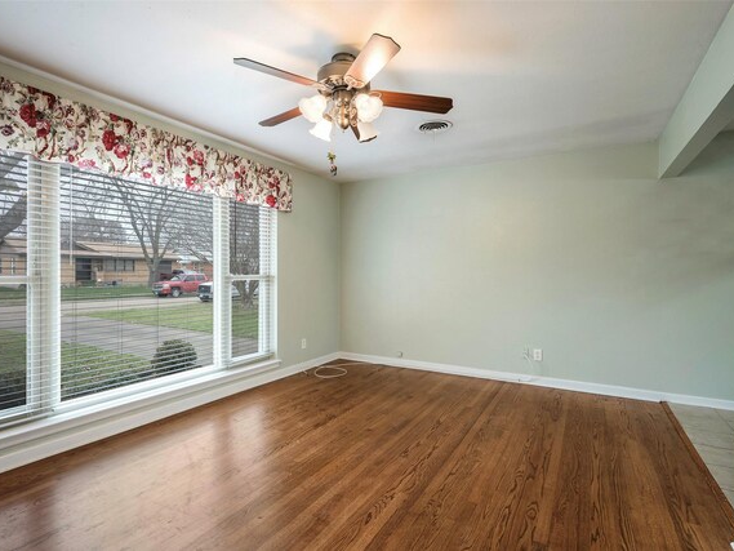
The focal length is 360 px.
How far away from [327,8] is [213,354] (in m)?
2.94

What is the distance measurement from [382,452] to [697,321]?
304 cm

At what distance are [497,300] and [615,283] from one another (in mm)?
1094

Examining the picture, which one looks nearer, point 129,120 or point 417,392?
point 129,120

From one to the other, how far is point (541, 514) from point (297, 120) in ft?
9.84

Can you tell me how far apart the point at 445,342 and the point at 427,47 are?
3193mm

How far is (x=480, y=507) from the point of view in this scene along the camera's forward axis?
190cm

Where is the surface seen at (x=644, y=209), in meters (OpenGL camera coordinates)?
(2.57, 0.61, -3.46)

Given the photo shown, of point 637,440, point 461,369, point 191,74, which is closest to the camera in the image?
point 191,74

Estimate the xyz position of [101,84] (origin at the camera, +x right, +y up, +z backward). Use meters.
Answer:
(-1.73, 1.24, -2.33)

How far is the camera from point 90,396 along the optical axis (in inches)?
99.5

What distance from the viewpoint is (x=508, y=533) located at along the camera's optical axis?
1718mm

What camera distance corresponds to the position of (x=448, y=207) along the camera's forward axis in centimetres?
434

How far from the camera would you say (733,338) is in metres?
3.21

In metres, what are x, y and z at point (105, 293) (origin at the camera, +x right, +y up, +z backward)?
(-1.91, -0.13, -2.61)

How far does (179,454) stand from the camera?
7.73ft

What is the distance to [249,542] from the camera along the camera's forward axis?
1.62 m

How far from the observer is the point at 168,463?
225 centimetres

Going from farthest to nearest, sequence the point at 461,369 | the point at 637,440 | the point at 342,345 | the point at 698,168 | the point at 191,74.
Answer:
the point at 342,345
the point at 461,369
the point at 698,168
the point at 637,440
the point at 191,74

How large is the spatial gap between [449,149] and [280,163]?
1.81m

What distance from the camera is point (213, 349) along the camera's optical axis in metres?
3.43

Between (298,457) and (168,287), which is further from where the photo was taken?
(168,287)

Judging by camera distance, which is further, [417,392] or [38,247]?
[417,392]
